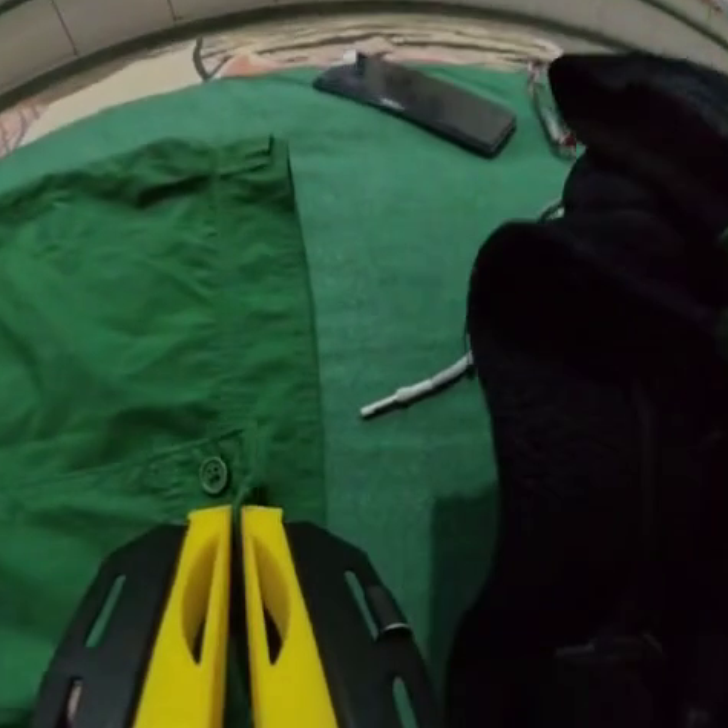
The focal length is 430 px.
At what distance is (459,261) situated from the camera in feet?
1.516

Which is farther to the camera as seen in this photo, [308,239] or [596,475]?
[308,239]

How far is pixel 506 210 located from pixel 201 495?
46.3 cm

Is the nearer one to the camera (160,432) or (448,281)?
(160,432)

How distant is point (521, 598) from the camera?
6.93 inches

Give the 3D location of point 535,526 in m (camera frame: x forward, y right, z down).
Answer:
(0.168, 0.074, 0.061)

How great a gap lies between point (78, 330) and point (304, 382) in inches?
8.85

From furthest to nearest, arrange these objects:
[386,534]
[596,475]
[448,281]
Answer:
[448,281] > [386,534] > [596,475]

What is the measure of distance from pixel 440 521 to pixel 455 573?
4.2 centimetres

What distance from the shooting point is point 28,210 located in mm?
469

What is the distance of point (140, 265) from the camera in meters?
0.410

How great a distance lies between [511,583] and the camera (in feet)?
0.577

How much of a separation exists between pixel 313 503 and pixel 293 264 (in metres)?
0.235

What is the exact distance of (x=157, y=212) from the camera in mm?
455

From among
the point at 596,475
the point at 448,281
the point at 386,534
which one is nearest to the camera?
the point at 596,475

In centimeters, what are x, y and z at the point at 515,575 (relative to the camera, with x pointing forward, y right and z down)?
(17.4, 7.2, 8.6)

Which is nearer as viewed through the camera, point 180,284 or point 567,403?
point 567,403

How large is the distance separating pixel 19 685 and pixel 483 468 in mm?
435

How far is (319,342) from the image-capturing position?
0.393 meters

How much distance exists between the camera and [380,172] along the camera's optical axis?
530 millimetres

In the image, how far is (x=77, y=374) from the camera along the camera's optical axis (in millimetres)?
341

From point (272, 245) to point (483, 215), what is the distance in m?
0.243

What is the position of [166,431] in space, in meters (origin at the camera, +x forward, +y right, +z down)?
(0.326, -0.160, 0.049)
